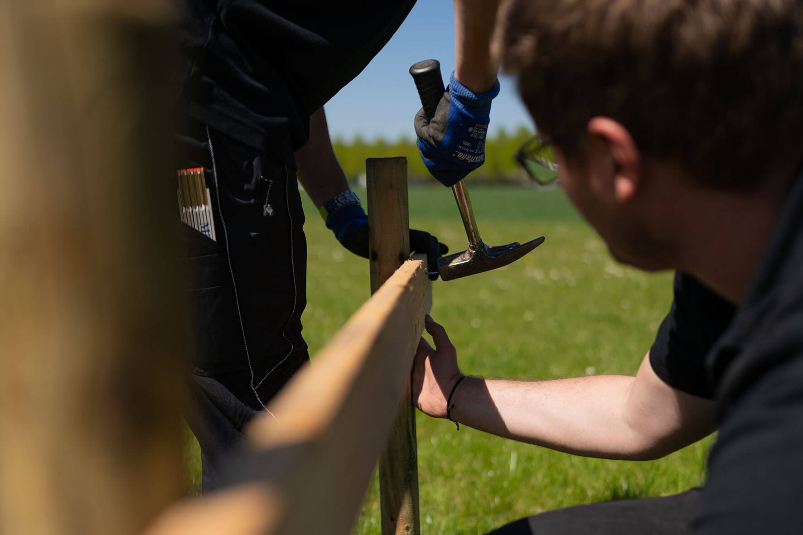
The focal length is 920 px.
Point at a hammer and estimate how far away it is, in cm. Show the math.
Location: (475, 244)
Opposite edges: (421, 61), (486, 270)
Apparent size = √((486 − 421)² + (270 − 61)²) = 219 px
Physical size ≈ 41.4 cm
Depth = focal length × physical size ÷ apparent size = 920 × 41.4 ÷ 219 = 173.9 cm
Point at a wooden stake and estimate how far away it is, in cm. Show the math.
Location: (381, 267)
Opposite edges: (384, 161), (404, 533)
Apparent size = √((404 − 384)² + (533 − 161)²) = 373 px
Physical size ≈ 65.6 cm
Depth = focal length × physical size ÷ apparent size = 920 × 65.6 ÷ 373 = 161.8 cm
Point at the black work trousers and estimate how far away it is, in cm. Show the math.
Location: (239, 291)
Opposite edges: (214, 487), (246, 146)
Apparent size = √((246 − 214)² + (487 − 146)²) = 342 px
Physical size ≈ 55.9 cm
Depth = focal length × physical size ÷ apparent size = 920 × 55.9 ÷ 342 = 150.4 cm
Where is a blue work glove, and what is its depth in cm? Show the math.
Location: (358, 236)
Opposite edges: (326, 219), (447, 252)
Apparent size = √((447 − 326)² + (252 − 219)²) = 125 px
Physical size ≈ 23.9 cm
Depth = focal length × physical size ÷ apparent size = 920 × 23.9 ÷ 125 = 175.9 cm
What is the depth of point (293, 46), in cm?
148.4
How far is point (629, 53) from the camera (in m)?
1.008
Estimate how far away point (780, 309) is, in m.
0.932
